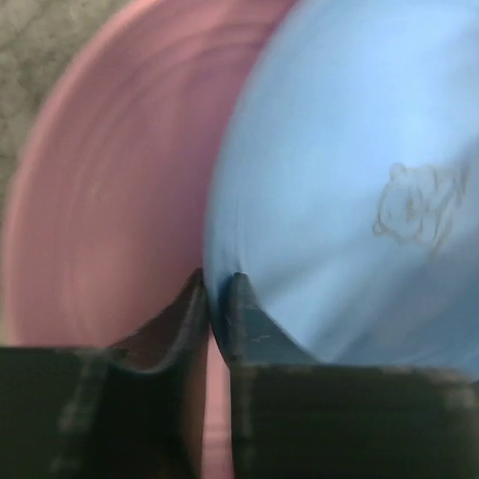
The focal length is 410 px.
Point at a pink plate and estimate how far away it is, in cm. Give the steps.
Position in the image: (103, 220)
Opposite edges: (39, 116), (207, 182)
Span in the image = √((207 − 39)² + (182 − 116)²) = 180 px
Real span ≈ 5.9 cm
Distance from the camera = focal length × real span / span in the image = 410 × 5.9 / 180 = 13.4 cm
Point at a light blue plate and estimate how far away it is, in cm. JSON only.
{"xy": [390, 204], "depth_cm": 18.4}
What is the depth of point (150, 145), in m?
0.141
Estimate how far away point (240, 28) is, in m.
0.147
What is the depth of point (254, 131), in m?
0.142
